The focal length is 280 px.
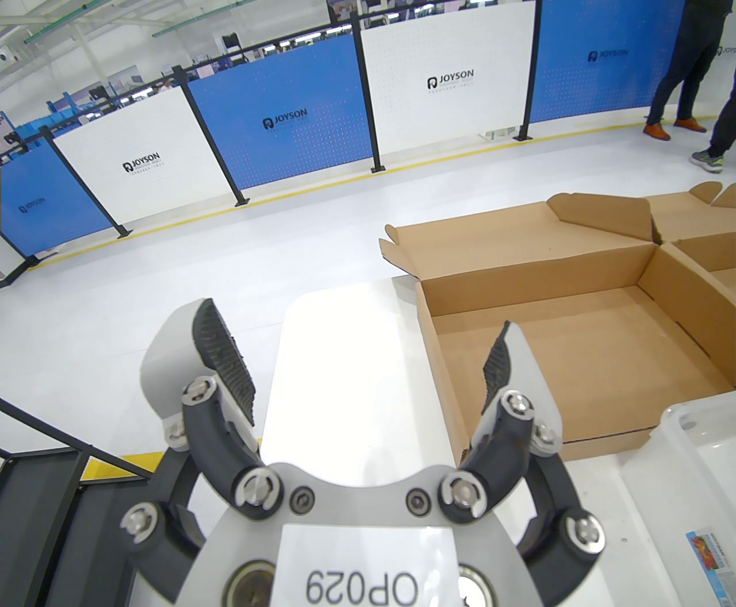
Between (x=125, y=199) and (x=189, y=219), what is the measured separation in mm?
619

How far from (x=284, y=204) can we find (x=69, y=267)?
2175mm

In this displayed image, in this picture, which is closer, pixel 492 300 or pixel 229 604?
pixel 229 604

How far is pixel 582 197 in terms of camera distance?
0.443m

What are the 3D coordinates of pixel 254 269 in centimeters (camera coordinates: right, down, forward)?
(-69.5, -26.2, 185.4)

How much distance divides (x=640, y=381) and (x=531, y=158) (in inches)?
102.04

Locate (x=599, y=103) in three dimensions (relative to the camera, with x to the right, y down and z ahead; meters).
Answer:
(2.228, -1.892, 2.305)

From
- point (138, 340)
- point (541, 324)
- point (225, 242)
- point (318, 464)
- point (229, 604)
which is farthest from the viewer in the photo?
point (225, 242)

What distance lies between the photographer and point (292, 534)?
2.02 inches

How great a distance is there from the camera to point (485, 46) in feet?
6.780

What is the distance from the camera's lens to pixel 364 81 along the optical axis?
7.264ft

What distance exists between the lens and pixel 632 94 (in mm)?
2220

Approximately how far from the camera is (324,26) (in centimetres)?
201.1

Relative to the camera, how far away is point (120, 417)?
1.223m

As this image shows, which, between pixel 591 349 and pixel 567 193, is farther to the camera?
pixel 567 193

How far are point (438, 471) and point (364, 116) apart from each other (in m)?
2.919

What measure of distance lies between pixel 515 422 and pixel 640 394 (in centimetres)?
31.8

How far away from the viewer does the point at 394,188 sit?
2.293 metres

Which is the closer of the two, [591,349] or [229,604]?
[229,604]

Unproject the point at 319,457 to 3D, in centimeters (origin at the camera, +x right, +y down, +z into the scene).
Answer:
(-4.0, 15.8, 28.8)

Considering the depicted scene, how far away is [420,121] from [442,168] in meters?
0.499

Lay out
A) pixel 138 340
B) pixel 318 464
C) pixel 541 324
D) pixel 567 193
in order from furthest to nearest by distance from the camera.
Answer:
1. pixel 138 340
2. pixel 567 193
3. pixel 541 324
4. pixel 318 464

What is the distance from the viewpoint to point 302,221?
7.209 ft
